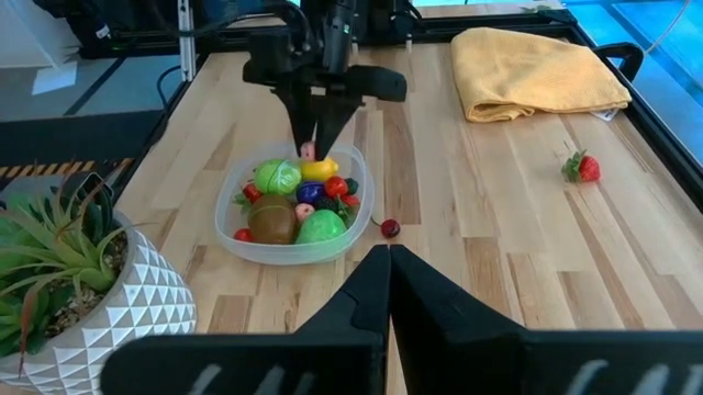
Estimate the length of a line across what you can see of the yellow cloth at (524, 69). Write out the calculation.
Physical size ~ 22.7 cm
Edges: (455, 77), (602, 62)
Size in the image = sqrt((602 - 455)**2 + (77 - 62)**2) = 148 px
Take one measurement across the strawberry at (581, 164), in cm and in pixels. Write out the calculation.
Physical size ~ 3.7 cm
Edges: (581, 151), (581, 181)
Size in the image = 181 - 151 = 30 px
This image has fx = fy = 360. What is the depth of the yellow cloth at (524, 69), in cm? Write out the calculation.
Depth = focal length * physical size / size in the image = 360 * 22.7 / 148 = 55.2 cm
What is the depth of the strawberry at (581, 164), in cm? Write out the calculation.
Depth = focal length * physical size / size in the image = 360 * 3.7 / 30 = 44.4 cm
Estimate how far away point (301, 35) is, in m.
0.308
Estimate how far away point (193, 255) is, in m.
0.405
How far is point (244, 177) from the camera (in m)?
0.484
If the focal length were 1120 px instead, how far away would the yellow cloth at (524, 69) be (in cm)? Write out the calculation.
Depth = focal length * physical size / size in the image = 1120 * 22.7 / 148 = 171.8 cm
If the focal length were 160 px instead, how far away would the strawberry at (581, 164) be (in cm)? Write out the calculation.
Depth = focal length * physical size / size in the image = 160 * 3.7 / 30 = 19.7 cm
